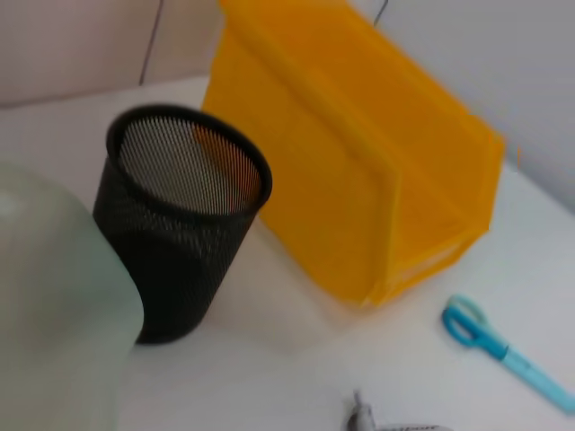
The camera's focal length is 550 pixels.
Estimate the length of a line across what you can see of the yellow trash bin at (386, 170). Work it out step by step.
True size ≈ 23.7 cm
Opposite edges: (219, 45), (460, 254)
Size in the image = √((460 - 219)² + (254 - 45)²) = 319 px
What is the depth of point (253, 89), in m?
0.377
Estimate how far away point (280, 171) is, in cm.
38.3
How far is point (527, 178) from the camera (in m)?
0.719
